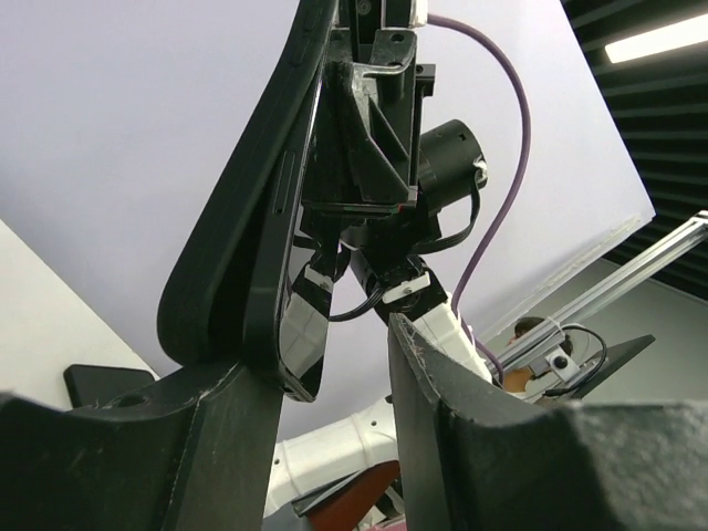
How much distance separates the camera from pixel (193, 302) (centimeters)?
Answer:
About 10.3 centimeters
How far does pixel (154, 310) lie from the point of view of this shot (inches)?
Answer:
About 29.2 inches
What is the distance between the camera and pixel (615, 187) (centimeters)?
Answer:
About 83.7 centimeters
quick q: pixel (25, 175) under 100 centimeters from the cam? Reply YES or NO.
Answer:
YES
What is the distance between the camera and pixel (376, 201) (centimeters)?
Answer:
About 20.9 centimeters
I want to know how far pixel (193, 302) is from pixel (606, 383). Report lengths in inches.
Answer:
About 130.4 inches
